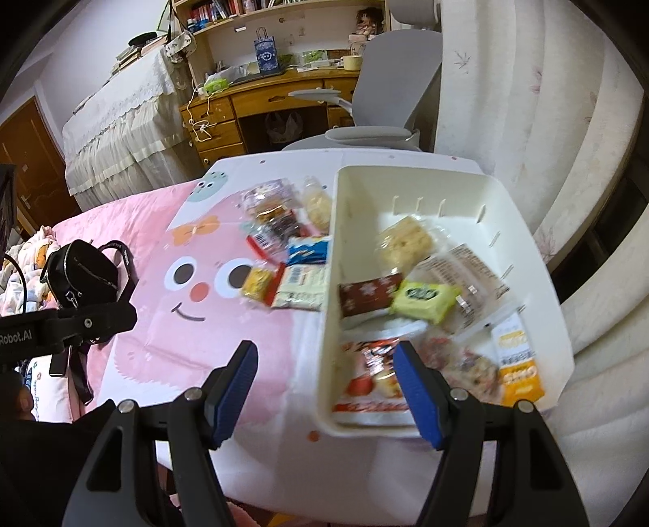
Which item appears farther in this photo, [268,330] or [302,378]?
[268,330]

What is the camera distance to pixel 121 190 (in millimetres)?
1292

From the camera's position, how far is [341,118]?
107.6 cm

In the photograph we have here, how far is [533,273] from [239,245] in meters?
0.42

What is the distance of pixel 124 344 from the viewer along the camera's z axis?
299 millimetres

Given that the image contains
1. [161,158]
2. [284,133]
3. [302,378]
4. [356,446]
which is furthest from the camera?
[284,133]

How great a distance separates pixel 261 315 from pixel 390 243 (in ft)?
0.62

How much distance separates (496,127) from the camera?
36.8 cm

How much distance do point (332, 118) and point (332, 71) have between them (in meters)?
0.27

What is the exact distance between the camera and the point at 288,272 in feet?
1.08

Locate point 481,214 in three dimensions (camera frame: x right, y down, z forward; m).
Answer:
(0.255, -0.106, 0.338)

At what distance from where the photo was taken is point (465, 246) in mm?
275

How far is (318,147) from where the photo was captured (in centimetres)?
91.0

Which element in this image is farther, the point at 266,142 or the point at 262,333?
the point at 266,142

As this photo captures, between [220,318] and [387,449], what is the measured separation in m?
0.26

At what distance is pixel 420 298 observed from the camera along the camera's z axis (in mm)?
245

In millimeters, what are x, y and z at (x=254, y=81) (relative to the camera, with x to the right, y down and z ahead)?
(-392, -1091, 1000)
